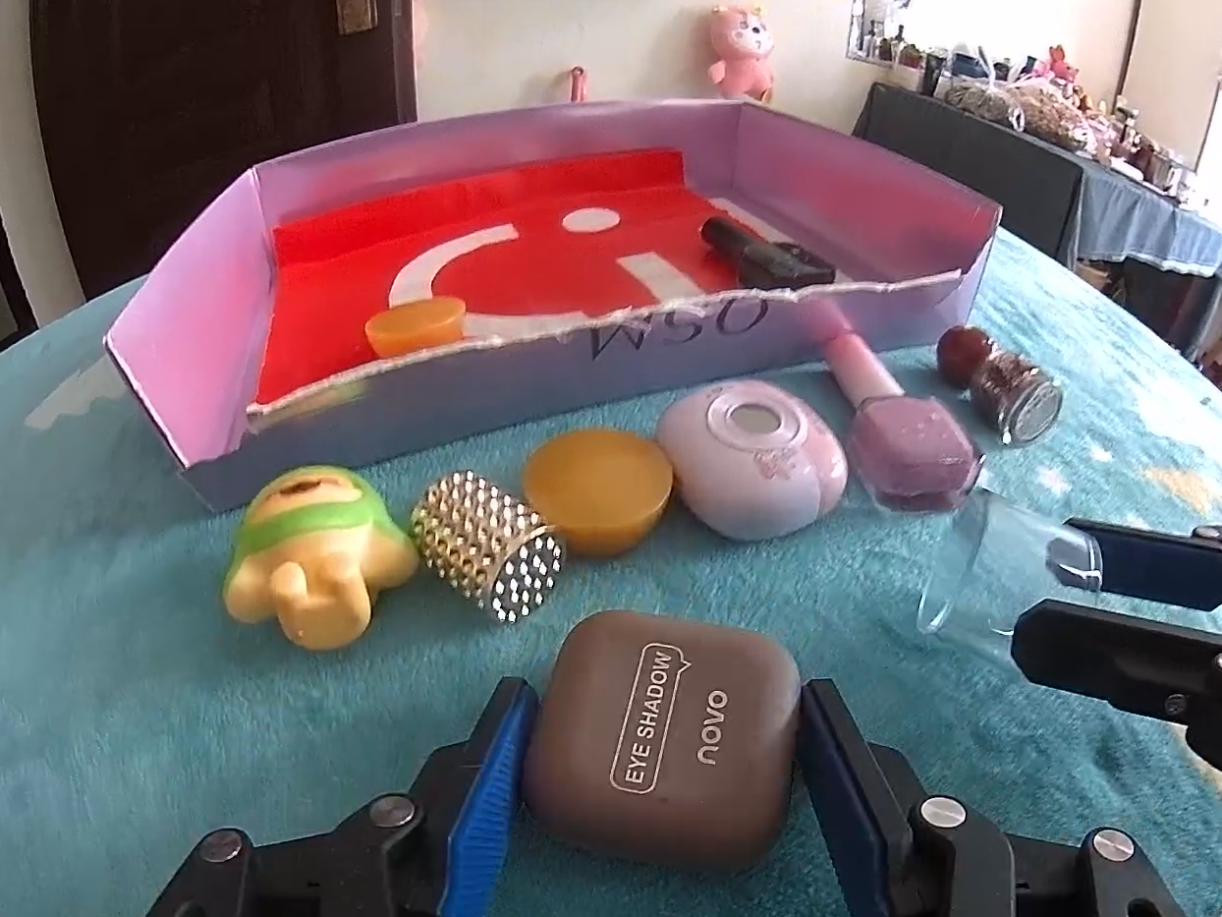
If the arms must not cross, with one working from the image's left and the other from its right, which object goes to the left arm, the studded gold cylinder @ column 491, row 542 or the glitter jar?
The studded gold cylinder
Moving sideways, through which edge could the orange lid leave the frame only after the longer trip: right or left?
Right
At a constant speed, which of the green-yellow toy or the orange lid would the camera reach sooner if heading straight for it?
The green-yellow toy
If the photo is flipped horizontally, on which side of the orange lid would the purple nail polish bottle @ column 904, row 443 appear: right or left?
Left
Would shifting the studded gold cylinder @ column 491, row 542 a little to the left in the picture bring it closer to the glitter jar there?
No
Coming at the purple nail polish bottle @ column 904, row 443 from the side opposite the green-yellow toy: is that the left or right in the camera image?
Right
